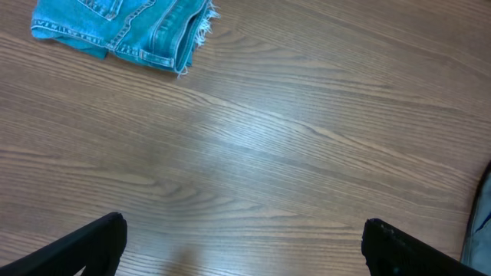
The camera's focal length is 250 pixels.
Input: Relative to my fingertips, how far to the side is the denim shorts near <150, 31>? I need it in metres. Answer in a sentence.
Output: Laterally, the denim shorts near <150, 31> lies away from the gripper tips by 0.132 m left.
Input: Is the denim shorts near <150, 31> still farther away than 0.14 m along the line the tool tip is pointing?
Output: Yep.
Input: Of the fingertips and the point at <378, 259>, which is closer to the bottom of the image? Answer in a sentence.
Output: The point at <378, 259> is closer to the bottom edge than the fingertips.
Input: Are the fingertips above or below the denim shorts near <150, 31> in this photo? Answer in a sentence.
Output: In the photo, the fingertips are below the denim shorts near <150, 31>.
